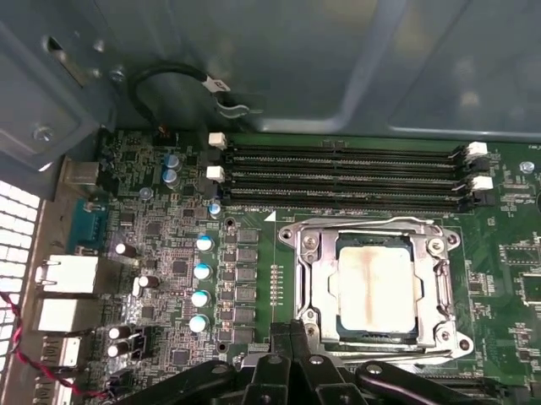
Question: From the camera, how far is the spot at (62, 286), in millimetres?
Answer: 151 millimetres.

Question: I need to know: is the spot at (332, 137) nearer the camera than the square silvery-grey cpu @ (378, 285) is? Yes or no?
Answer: No.

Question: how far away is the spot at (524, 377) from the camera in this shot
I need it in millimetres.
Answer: 171 millimetres.

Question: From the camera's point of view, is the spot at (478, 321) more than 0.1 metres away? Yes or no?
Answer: Yes.

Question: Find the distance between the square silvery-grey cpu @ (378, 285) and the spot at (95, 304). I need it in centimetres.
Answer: 14.4 centimetres.

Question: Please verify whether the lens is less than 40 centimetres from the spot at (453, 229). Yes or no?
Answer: Yes.

